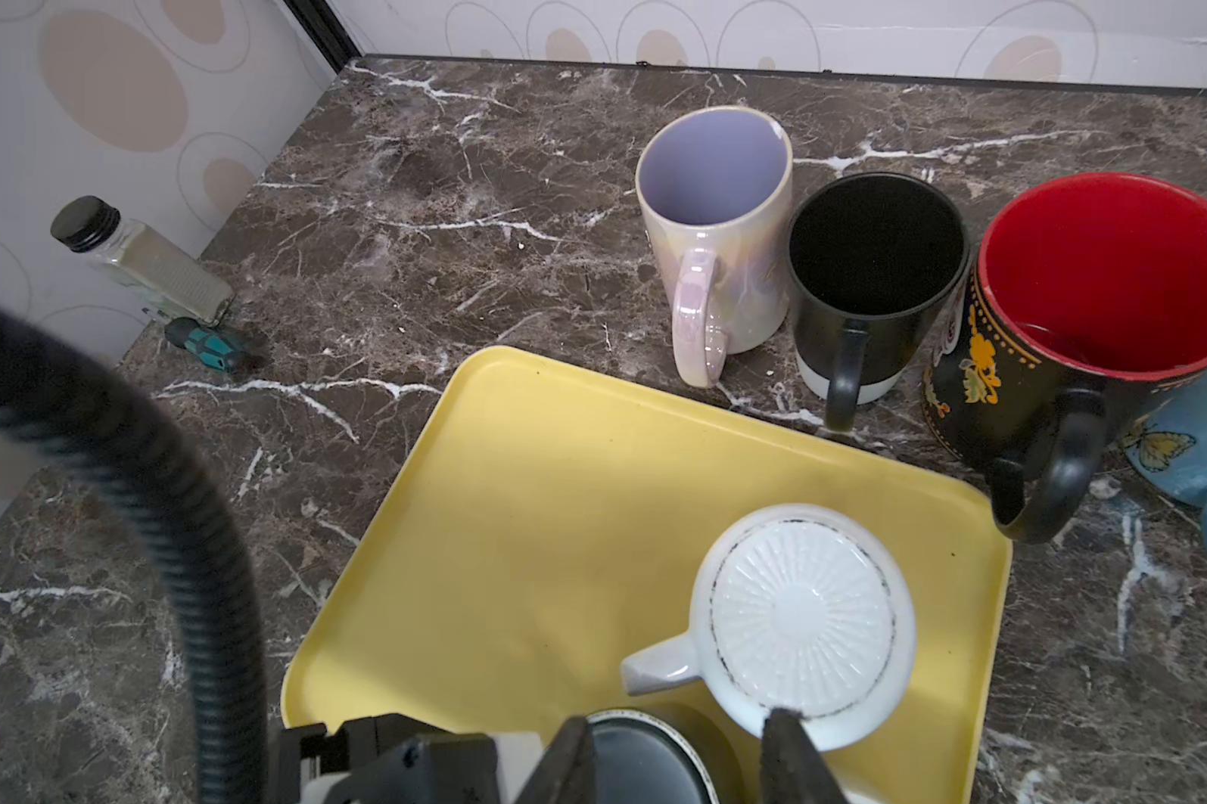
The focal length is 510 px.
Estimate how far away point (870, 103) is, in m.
0.433
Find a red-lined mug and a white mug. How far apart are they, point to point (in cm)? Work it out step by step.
Red-lined mug: pixel (1115, 281), depth ≈ 26.0 cm
White mug: pixel (712, 175), depth ≈ 31.4 cm
Offset in the image plane ≈ 21.8 cm
Depth offset = 31.4 − 26.0 = 5.4 cm
Straight-line distance = √(offset in the image plane² + depth offset²) = √(21.8² + 5.4²) = 22.5 cm
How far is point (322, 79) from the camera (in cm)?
65.3
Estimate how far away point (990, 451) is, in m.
0.278
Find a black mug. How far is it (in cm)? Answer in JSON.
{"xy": [878, 250], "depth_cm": 29.9}
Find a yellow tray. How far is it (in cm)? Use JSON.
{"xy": [570, 486], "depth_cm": 34.4}
